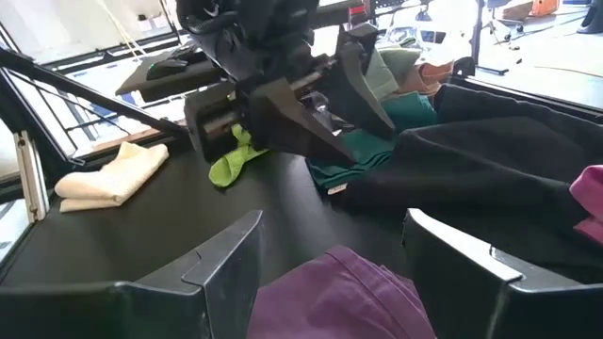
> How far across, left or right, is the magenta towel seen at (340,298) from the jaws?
right: 1.3 cm
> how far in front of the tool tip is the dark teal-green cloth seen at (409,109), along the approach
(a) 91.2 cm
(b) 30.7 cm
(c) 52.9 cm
b
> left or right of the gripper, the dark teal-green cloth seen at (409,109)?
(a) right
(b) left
a
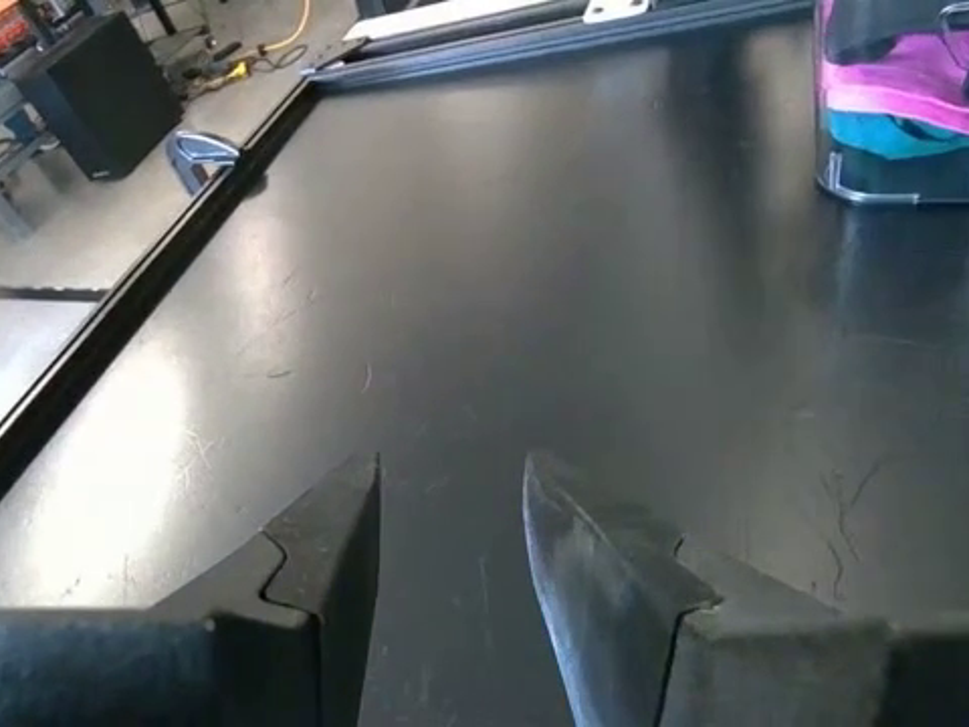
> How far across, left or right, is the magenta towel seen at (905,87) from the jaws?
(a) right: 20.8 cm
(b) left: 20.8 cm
a
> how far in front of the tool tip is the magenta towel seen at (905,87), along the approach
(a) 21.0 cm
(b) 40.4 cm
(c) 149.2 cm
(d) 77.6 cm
a
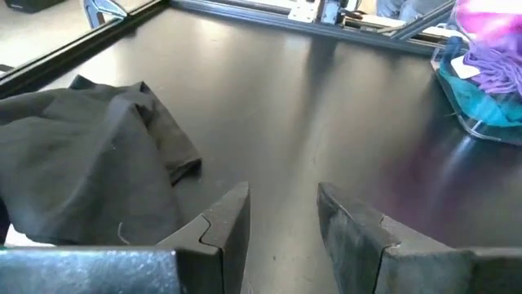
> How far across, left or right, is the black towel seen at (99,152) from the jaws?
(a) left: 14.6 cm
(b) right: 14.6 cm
a
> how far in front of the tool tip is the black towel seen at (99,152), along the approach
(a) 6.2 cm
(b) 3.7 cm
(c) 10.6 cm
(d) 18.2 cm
c
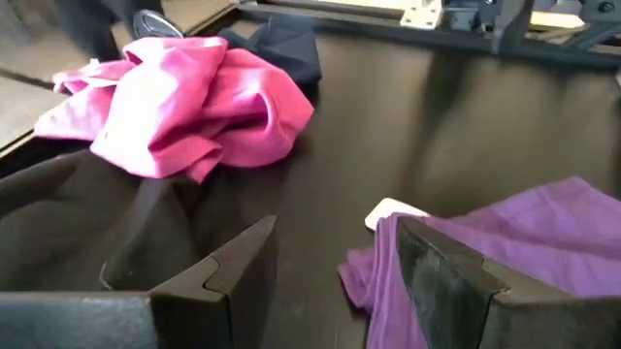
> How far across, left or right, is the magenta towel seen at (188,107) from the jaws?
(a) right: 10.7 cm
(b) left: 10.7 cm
b
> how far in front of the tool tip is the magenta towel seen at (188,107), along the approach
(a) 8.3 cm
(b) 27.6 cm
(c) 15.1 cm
c
